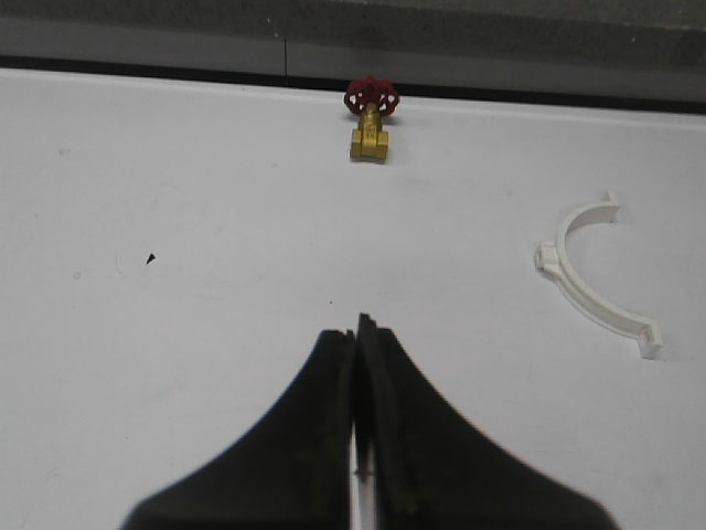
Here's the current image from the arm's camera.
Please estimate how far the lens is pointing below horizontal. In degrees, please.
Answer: 52°
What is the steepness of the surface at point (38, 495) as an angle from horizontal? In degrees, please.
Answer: 0°
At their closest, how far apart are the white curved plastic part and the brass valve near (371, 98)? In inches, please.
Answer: 6.2 inches
